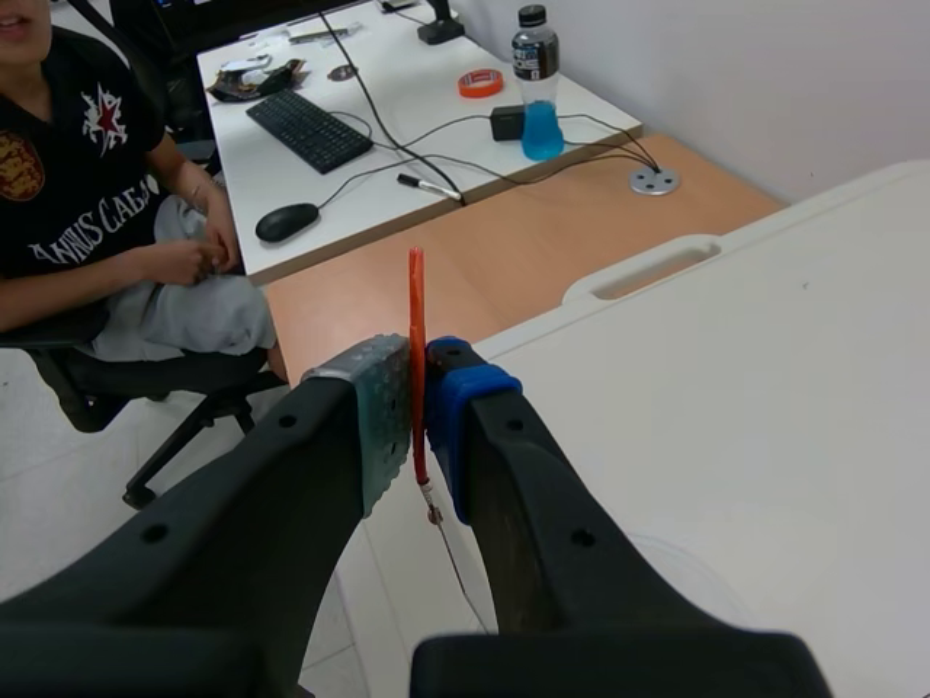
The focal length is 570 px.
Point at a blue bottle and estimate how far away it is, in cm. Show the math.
Location: (538, 42)
Edges: (521, 83), (557, 81)
Size in pixels = √((557 − 521)² + (83 − 81)²) = 36 px
Physical size ≈ 5.4 cm
Depth = focal length × physical size ÷ size in pixels = 570 × 5.4 ÷ 36 = 85.5 cm
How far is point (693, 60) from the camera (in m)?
0.807
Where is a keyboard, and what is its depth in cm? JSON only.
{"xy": [324, 141], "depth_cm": 105.0}
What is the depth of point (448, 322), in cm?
71.6
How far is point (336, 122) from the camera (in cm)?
109.3
